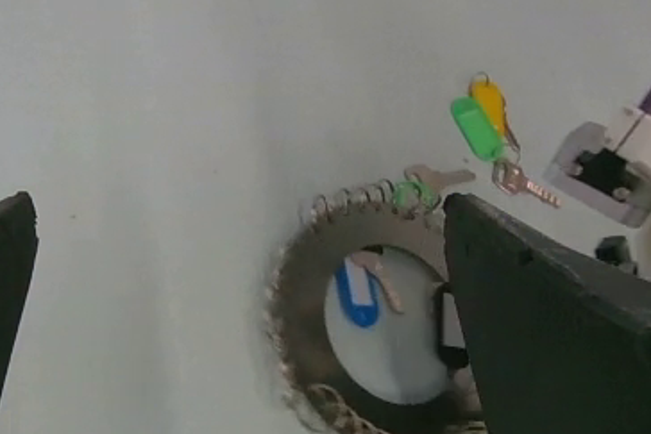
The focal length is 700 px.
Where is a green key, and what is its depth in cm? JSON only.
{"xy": [476, 125], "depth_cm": 46.6}
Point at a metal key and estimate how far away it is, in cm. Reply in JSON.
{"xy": [508, 177], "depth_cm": 45.7}
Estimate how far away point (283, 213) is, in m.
0.387
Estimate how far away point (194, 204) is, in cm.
37.1
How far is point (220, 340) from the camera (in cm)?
33.9
